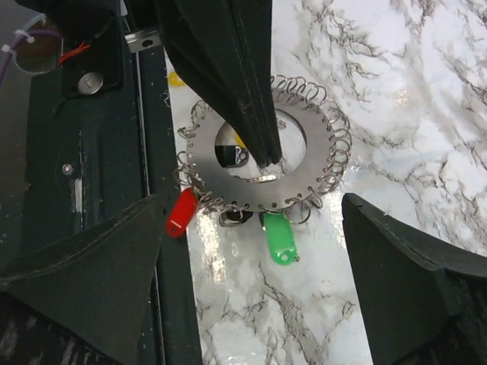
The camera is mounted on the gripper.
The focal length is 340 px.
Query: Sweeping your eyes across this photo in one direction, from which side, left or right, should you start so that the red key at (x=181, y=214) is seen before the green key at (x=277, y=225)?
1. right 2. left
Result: 2
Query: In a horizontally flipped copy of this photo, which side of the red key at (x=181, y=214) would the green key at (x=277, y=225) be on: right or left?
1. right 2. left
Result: 2
